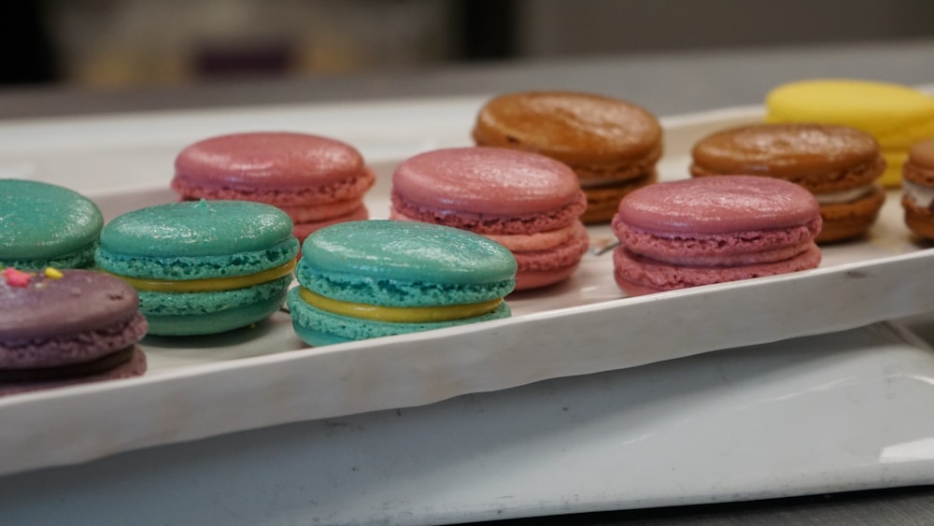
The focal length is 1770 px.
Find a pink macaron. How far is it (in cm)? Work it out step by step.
Position in the image: (713, 232)
Endpoints: (619, 245), (819, 219)
Size in the image = √((819 - 619)² + (245 - 219)²) = 202 px
True size ≈ 4.5 cm
Distance = focal length × true size / size in the image = 1770 × 4.5 / 202 = 39.4 cm
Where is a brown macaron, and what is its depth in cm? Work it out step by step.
Position in the image: (579, 140)
Endpoints: (484, 106), (654, 166)
Size in the image = √((654 - 484)² + (166 - 106)²) = 180 px
True size ≈ 4.7 cm
Distance = focal length × true size / size in the image = 1770 × 4.7 / 180 = 46.2 cm
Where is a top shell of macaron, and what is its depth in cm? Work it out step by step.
Position in the image: (407, 253)
Endpoints: (303, 244), (514, 261)
Size in the image = √((514 - 303)² + (261 - 244)²) = 212 px
True size ≈ 4.3 cm
Distance = focal length × true size / size in the image = 1770 × 4.3 / 212 = 35.9 cm
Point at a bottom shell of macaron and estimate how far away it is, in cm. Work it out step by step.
Position in the image: (360, 327)
Endpoints: (293, 323), (510, 314)
Size in the image = √((510 - 293)² + (323 - 314)²) = 217 px
True size ≈ 4.4 cm
Distance = focal length × true size / size in the image = 1770 × 4.4 / 217 = 35.9 cm
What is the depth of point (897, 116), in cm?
49.4
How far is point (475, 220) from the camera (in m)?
0.40
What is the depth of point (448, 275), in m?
0.35
